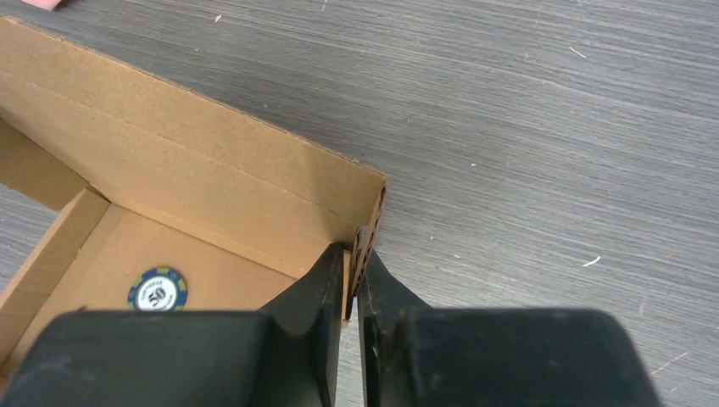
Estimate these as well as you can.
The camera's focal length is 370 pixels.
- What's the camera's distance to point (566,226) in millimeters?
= 245
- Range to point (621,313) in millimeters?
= 242
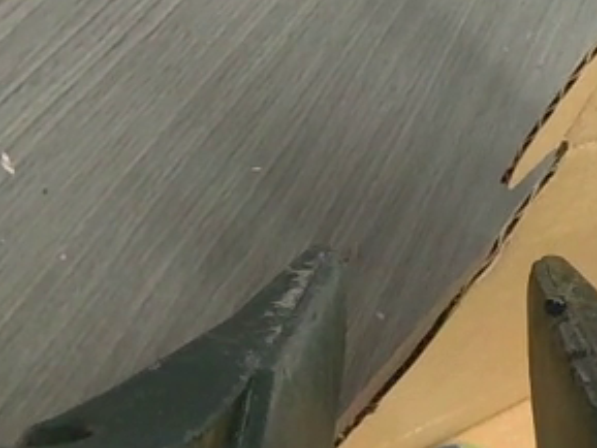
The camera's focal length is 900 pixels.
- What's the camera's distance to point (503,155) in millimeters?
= 363
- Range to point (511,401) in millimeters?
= 301
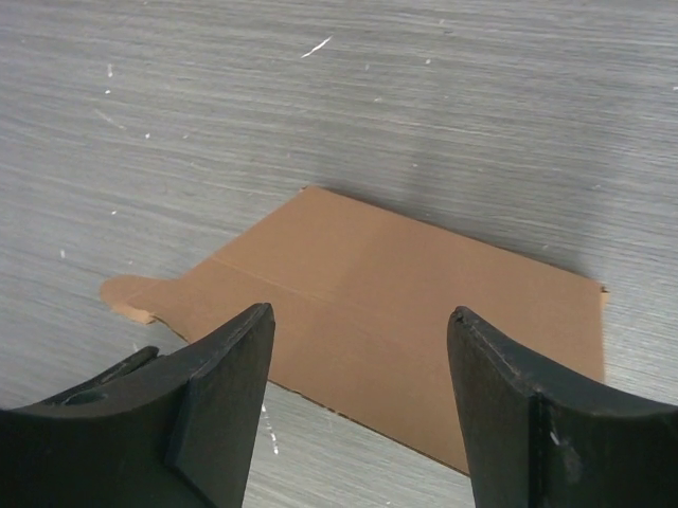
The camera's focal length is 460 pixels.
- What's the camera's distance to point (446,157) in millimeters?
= 310
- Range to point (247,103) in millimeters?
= 357
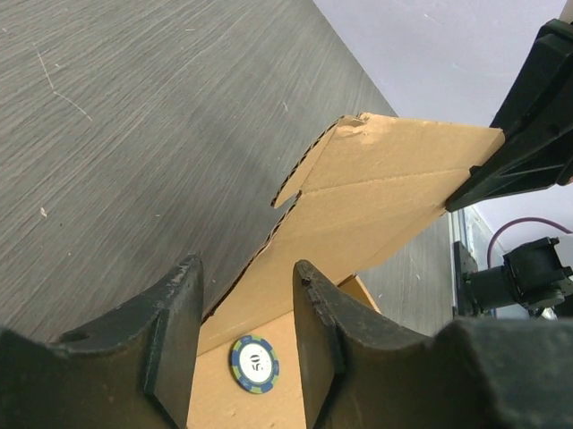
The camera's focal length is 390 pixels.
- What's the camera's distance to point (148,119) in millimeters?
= 295
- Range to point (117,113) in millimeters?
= 276
